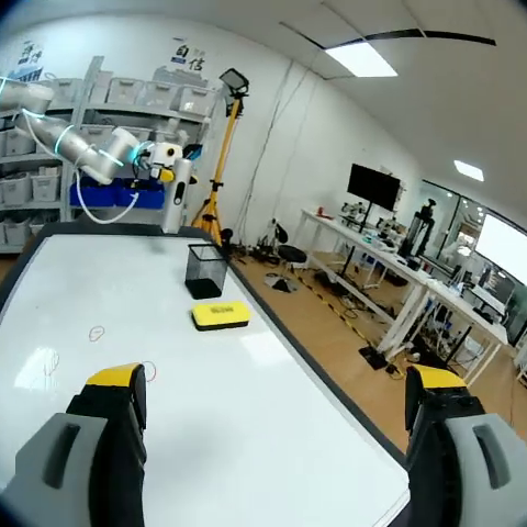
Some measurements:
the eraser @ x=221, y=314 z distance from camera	0.417 m.
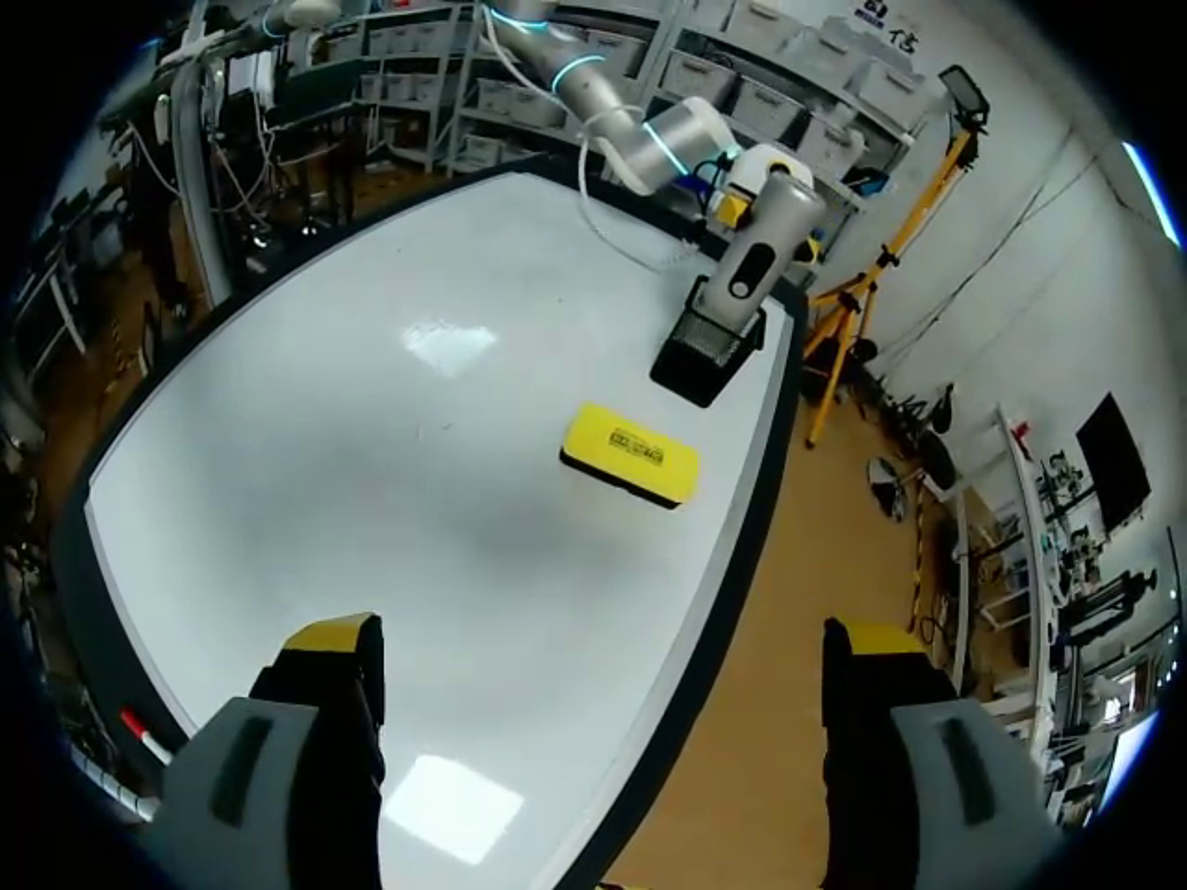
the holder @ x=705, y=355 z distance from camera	0.349 m.
